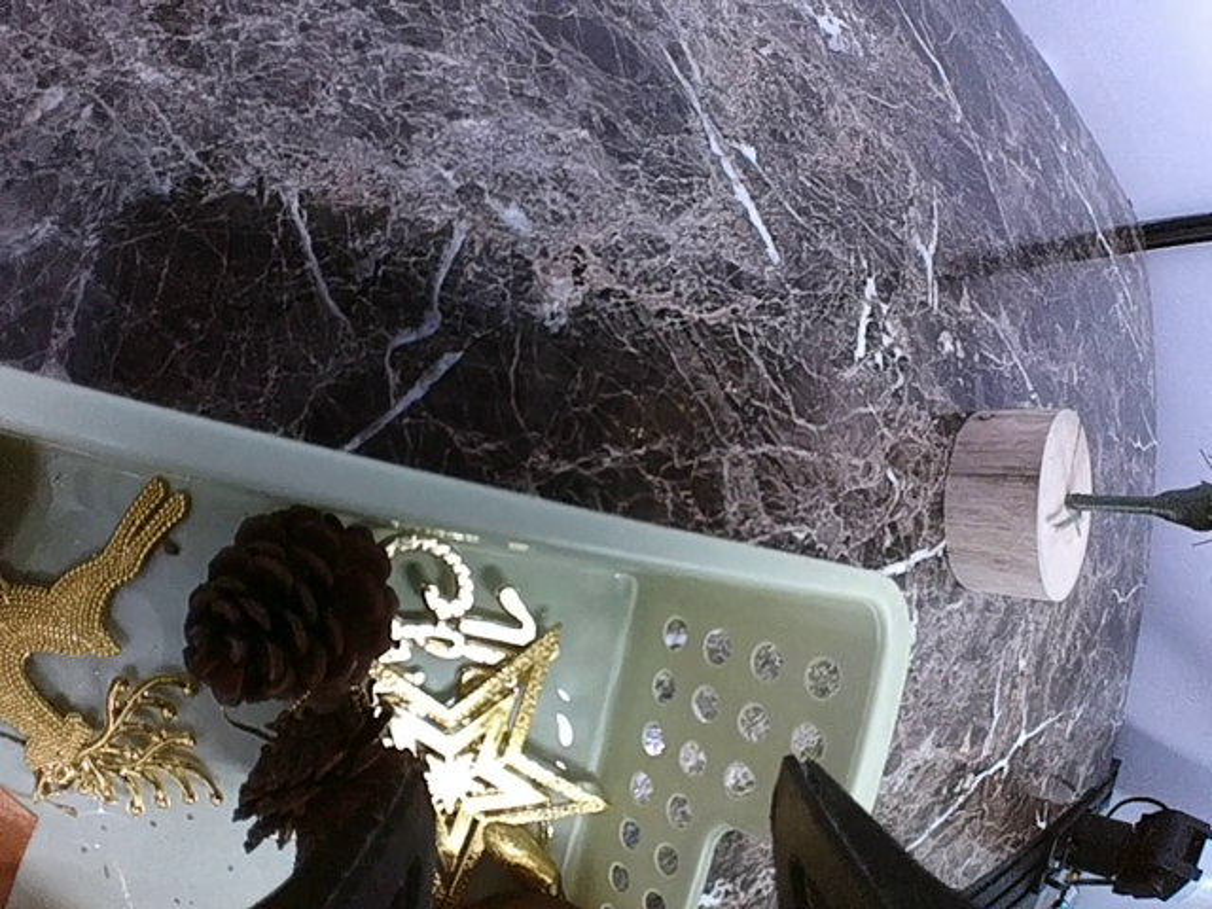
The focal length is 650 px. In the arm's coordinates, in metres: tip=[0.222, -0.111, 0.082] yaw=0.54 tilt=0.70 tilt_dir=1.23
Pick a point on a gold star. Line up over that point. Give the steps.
Gold star: at (481, 777)
Spot straight below the gripper: (451, 681)
Error right in the image ~ 0.004 m
Error up in the image ~ -0.026 m
Image right, in the arm's axes = (cos(yaw), sin(yaw)) = (cos(0.54), sin(0.54)) = (0.858, 0.514)
Image up, in the arm's axes = (-sin(yaw), cos(yaw)) = (-0.514, 0.858)
Move = error right * image right + error up * image up = 0.004 * (0.858, 0.514) + (-0.026) * (-0.514, 0.858) = (0.017, -0.020) m
Target = tip + move = (0.222, -0.111) + (0.017, -0.020) = (0.239, -0.131) m
Length of the move = sqrt(0.017**2 + (-0.020)**2) = 0.026 m
Lined up to begin with (within 0.02 m)? 0.026 >= 0.02, so no
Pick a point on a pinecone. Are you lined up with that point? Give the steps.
Pinecone: at (292, 610)
Spot straight below the gripper: (451, 681)
Error right in the image ~ -0.041 m
Error up in the image ~ 0.029 m
Image right, in the arm's axes = (cos(yaw), sin(yaw)) = (cos(0.54), sin(0.54)) = (0.858, 0.514)
Image up, in the arm's axes = (-sin(yaw), cos(yaw)) = (-0.514, 0.858)
Move = error right * image right + error up * image up = -0.041 * (0.858, 0.514) + 0.029 * (-0.514, 0.858) = (-0.050, 0.004) m
Target = tip + move = (0.222, -0.111) + (-0.050, 0.004) = (0.172, -0.107) m
Length of the move = sqrt((-0.050)**2 + 0.004**2) = 0.050 m
Lined up (within 0.02 m)? 0.050 >= 0.02, so no
